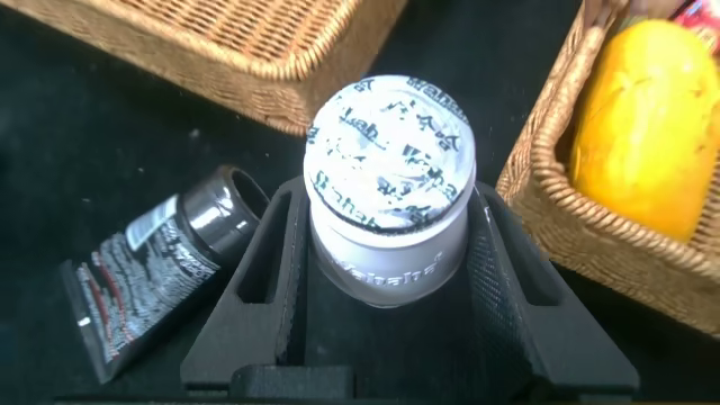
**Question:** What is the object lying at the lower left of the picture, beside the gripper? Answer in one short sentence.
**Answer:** It is a dark squeeze tube with a black cap.

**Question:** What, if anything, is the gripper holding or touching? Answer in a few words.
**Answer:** A small white bottle

**Question:** Answer this for the image: point (151,342) closer to the camera than the small white drink bottle @ (387,185)?
**Answer:** No.

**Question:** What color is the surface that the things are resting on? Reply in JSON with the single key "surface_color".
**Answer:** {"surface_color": "black"}

